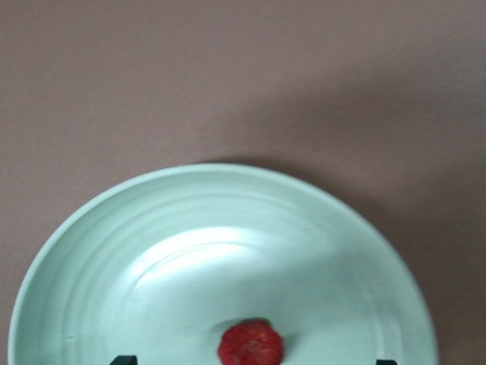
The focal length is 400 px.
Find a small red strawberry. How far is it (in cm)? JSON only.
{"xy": [251, 351], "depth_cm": 18.0}
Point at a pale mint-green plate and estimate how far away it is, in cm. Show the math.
Position in the image: (181, 252)
Endpoints: (12, 319), (429, 319)
Span in the image = 429 - 12 = 417 px
Physical span ≈ 18.8 cm
Depth = focal length * physical span / span in the image = 400 * 18.8 / 417 = 18.0 cm
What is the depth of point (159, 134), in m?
0.19
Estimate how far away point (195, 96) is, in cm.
18.9
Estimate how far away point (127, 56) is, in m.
0.19
